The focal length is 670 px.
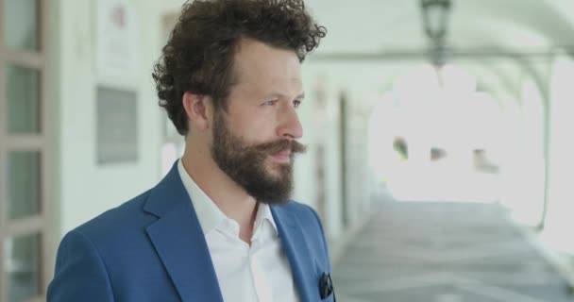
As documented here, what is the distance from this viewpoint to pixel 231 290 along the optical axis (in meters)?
1.40

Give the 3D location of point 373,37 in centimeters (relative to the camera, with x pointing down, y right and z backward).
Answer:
(-191, 145, -1125)

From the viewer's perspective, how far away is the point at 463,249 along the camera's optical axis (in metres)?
11.3

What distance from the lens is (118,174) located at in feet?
13.3

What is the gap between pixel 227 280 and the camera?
1.41 metres

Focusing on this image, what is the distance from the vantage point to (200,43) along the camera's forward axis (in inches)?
58.1

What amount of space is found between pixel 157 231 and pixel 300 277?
36cm

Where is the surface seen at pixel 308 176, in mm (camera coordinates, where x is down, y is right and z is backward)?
(348, 296, -9336)

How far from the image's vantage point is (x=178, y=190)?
1433 mm

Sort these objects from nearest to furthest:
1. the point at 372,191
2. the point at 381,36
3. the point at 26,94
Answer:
the point at 26,94, the point at 381,36, the point at 372,191

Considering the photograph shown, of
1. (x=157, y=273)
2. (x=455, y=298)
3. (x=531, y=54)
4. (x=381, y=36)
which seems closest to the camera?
(x=157, y=273)

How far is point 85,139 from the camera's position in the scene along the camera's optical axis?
3598 mm

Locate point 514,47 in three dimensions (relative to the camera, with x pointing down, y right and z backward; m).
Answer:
(-1.96, 4.32, -12.71)

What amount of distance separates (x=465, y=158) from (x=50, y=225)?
108ft

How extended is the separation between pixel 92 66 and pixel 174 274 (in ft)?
8.73

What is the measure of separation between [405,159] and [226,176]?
31.9m

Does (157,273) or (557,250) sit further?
(557,250)

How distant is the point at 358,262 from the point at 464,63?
43.3 ft

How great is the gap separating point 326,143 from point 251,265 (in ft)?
32.4

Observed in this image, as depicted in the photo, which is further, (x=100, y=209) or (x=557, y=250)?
(x=557, y=250)

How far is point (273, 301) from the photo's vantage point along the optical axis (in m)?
1.46

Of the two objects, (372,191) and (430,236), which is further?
(372,191)

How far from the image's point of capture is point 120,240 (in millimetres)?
1278
